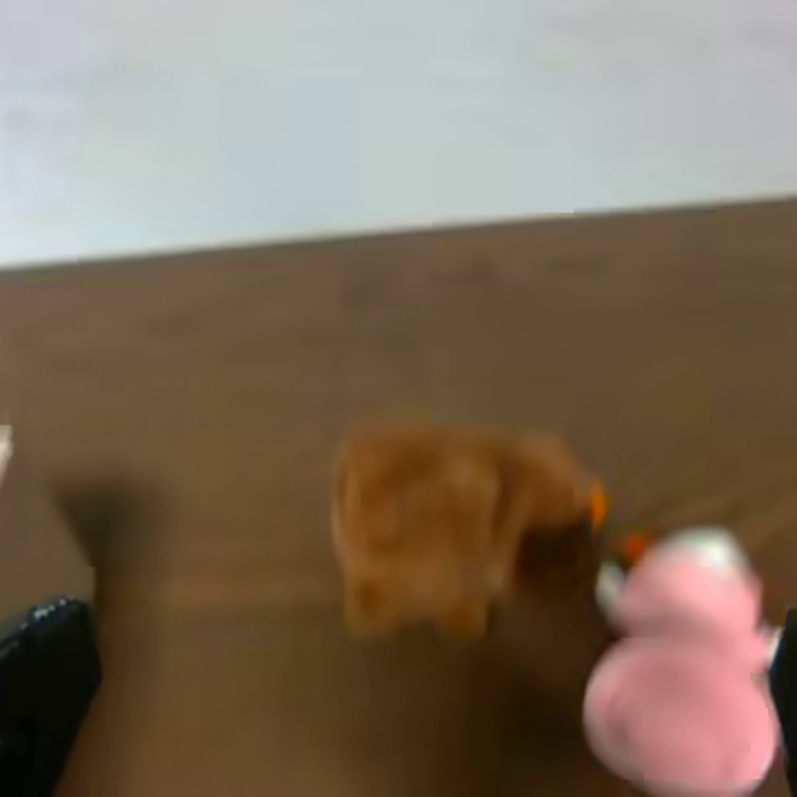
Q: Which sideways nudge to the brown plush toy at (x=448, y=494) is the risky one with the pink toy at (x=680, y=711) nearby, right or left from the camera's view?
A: right
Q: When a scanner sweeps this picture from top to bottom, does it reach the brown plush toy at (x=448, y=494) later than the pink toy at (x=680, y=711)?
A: no
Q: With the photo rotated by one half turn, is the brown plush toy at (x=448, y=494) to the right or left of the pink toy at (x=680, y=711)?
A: right
